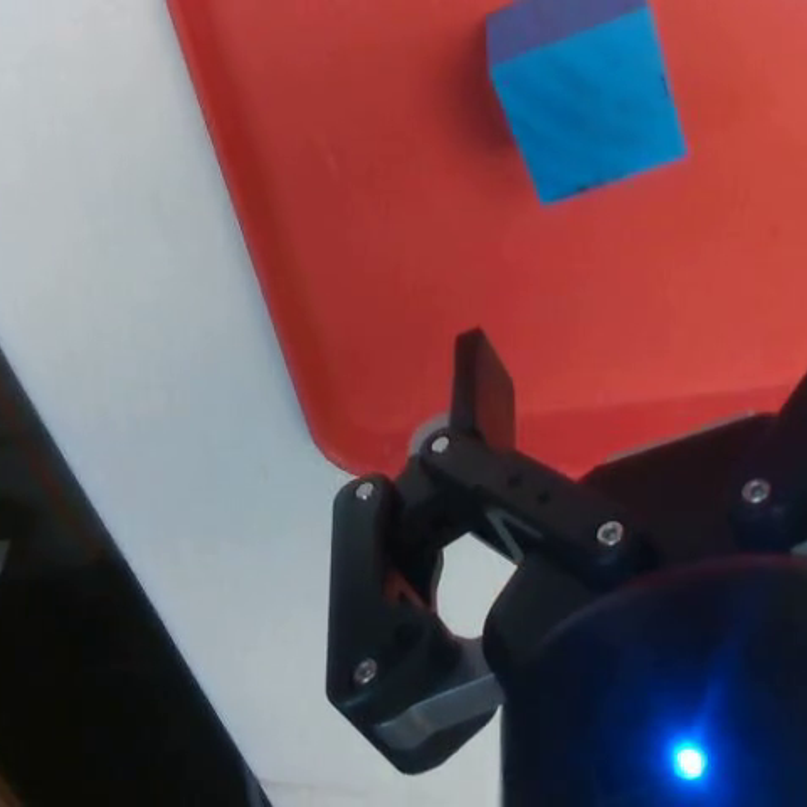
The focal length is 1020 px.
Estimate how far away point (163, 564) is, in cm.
51.5
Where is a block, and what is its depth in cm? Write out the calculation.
Position in the image: (577, 71)
Edges: (505, 112), (661, 59)
Apparent size = sqrt((661 - 505)**2 + (112 - 59)**2) = 165 px
Actual size ~ 4.9 cm
Distance = focal length * actual size / apparent size = 1020 * 4.9 / 165 = 30.3 cm
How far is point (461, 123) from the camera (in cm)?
36.9
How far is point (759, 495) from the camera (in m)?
0.14
